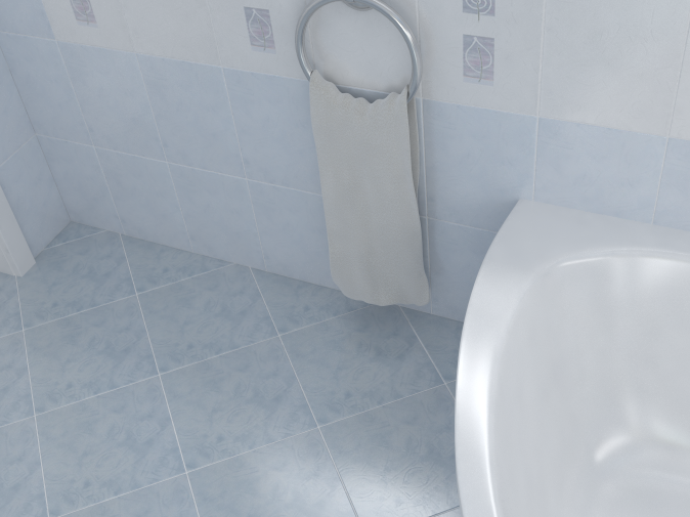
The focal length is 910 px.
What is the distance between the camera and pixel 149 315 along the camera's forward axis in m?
2.52

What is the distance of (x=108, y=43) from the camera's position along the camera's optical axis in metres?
2.28

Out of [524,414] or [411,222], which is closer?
[524,414]

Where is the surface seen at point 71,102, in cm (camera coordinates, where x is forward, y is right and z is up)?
(249, -75, 43)

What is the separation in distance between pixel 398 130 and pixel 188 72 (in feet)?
1.91

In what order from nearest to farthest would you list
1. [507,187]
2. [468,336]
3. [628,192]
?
[468,336] < [628,192] < [507,187]

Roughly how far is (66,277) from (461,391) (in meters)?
1.48

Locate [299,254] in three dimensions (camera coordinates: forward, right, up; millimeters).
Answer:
(2497, -126, 11)

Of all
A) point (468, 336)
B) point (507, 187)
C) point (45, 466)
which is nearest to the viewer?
point (468, 336)

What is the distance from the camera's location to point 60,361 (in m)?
2.43

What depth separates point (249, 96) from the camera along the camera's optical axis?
7.19ft

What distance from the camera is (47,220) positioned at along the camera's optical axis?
2782 millimetres

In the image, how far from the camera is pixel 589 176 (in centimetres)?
192

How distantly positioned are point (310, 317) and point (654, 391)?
91 centimetres

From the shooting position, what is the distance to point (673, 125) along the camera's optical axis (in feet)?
5.79

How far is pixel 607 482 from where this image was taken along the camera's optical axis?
1959 mm

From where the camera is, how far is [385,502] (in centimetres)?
201

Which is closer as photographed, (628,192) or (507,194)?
(628,192)

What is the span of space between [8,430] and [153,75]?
972 millimetres

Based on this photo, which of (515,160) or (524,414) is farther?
(515,160)

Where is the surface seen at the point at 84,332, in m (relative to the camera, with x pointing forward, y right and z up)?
(2.50, -0.73, -0.21)

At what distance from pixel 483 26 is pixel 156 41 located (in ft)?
2.73

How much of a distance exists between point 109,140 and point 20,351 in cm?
64
